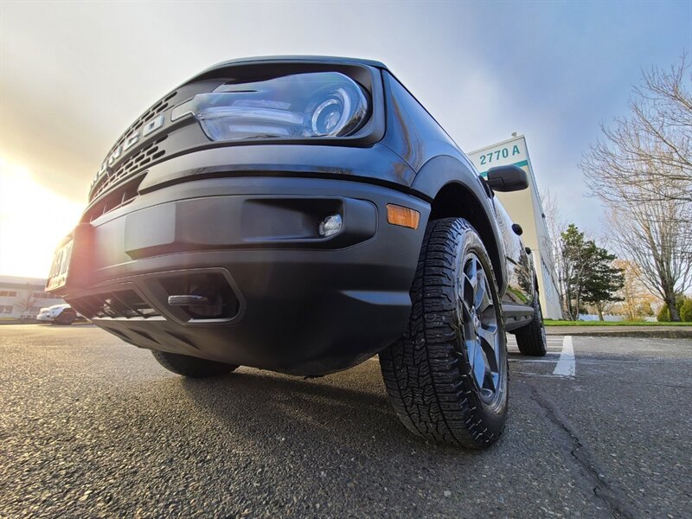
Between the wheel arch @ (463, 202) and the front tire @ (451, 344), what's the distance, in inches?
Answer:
30 inches
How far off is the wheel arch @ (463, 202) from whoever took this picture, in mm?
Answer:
1750 millimeters
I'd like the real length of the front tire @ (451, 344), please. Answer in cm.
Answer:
64 centimeters
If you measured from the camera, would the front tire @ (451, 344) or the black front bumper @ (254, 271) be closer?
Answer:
the black front bumper
